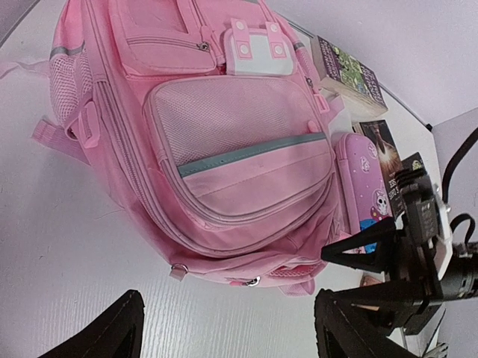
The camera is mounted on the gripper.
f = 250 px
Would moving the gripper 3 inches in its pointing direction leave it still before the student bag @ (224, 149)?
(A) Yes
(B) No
(A) Yes
